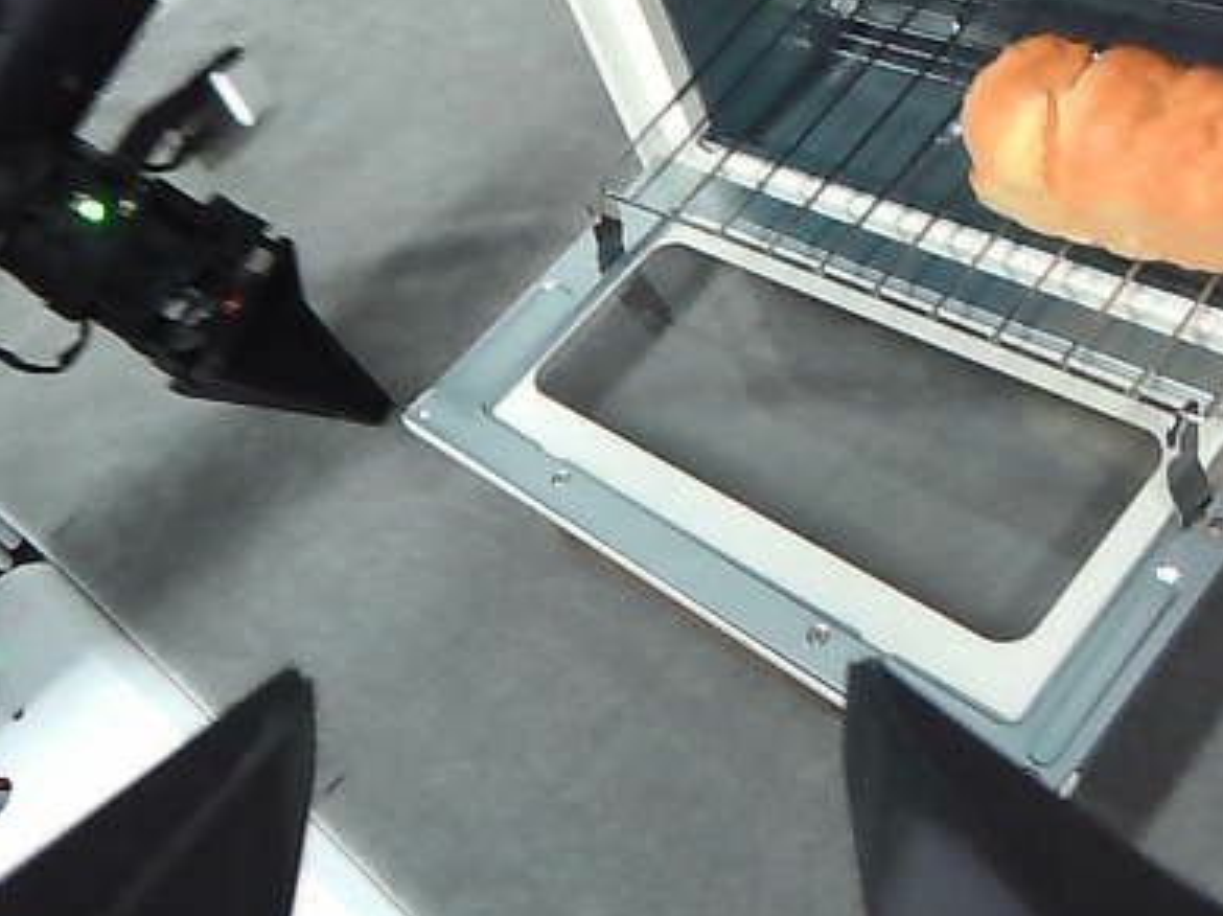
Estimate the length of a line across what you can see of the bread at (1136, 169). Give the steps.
Actual size ~ 6.0 cm
Edge pixels: (1115, 251), (1166, 57)
Size in pixels = sqrt((1166 - 1115)**2 + (251 - 57)**2) = 201 px
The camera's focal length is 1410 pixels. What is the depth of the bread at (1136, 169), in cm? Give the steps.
Distance from the camera = focal length * actual size / size in pixels = 1410 * 6.0 / 201 = 42.1 cm
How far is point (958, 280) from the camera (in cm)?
51.9
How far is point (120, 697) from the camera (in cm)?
57.7
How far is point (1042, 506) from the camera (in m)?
0.49
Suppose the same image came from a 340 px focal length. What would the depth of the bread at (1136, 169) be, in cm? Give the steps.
Distance from the camera = focal length * actual size / size in pixels = 340 * 6.0 / 201 = 10.1 cm
